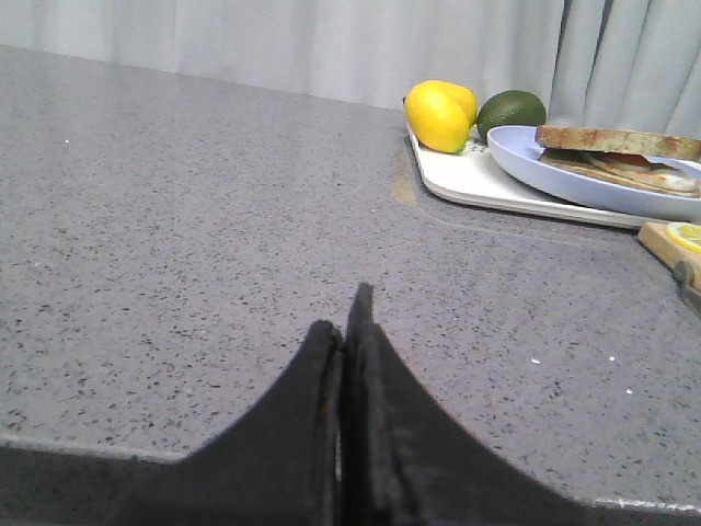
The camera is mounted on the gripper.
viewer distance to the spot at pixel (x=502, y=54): 72.8 cm
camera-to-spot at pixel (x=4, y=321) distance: 23.1 cm
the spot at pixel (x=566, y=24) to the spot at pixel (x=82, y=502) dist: 74.7 cm
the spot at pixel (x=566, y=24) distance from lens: 71.2 cm
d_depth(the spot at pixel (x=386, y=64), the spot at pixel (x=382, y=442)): 66.7 cm
